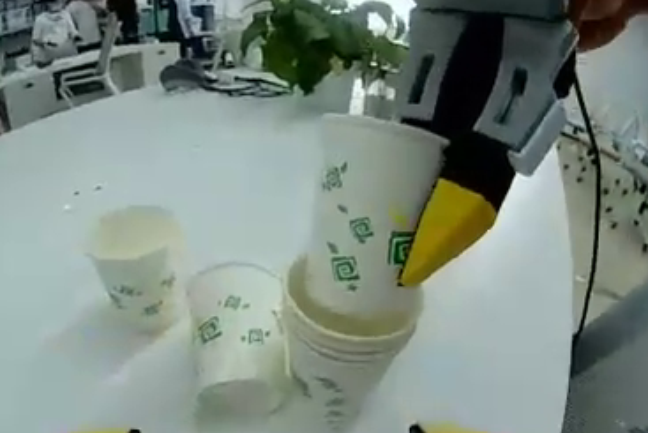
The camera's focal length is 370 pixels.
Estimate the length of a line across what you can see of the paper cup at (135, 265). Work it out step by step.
True span ≈ 9.4 cm
Opposite edges: (135, 207), (135, 327)
Apparent span = 327 - 207 = 120 px
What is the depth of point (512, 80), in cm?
10.9
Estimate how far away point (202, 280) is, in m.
0.248
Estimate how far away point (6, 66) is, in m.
3.495
